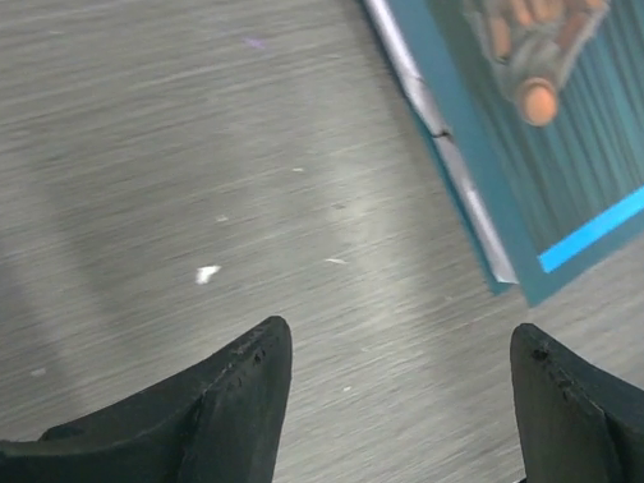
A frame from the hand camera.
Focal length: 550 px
[INFO] the spot at 110,285 camera depth: 26.8 cm.
[INFO] the spot at 353,104 camera depth: 29.0 cm.
[INFO] the spot at 472,101 camera depth: 26.8 cm.
[INFO] the spot at 199,12 camera depth: 26.9 cm.
[INFO] the spot at 363,147 camera depth: 29.3 cm.
[INFO] the spot at 187,422 camera depth: 8.2 cm.
